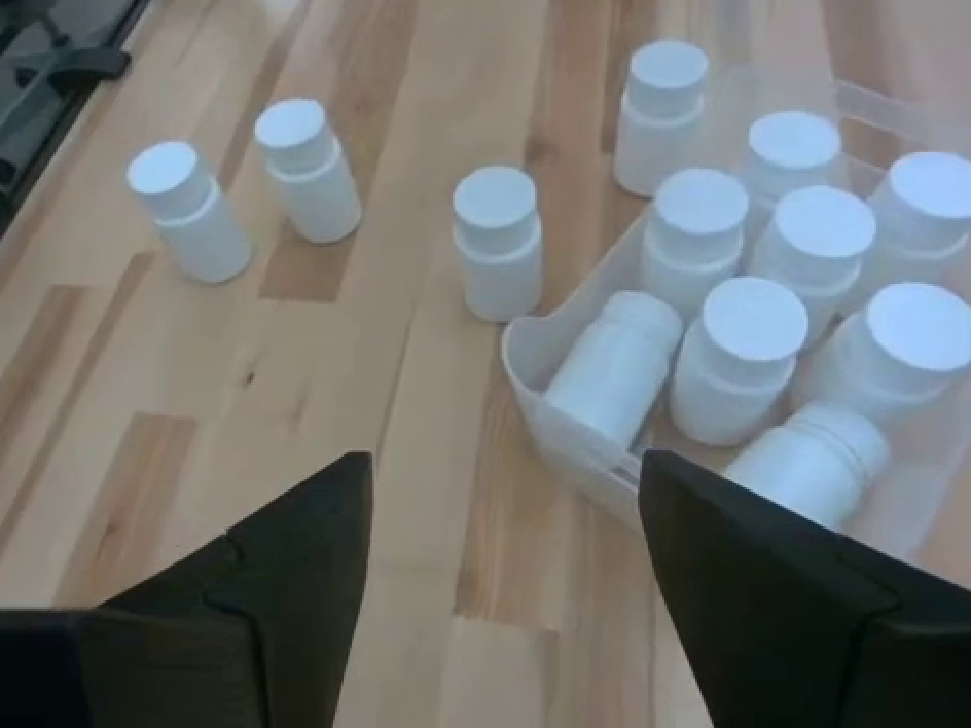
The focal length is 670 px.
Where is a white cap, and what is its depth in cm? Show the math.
Location: (169, 179)
Endpoints: (146, 148), (194, 210)
Size in the image = √((194 − 146)² + (210 − 148)²) = 78 px
Real size ≈ 3.9 cm
Depth = focal length × real size ÷ size in the image = 670 × 3.9 ÷ 78 = 33.5 cm
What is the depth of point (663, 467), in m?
0.098
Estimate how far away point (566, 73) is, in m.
0.425
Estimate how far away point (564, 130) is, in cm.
39.8
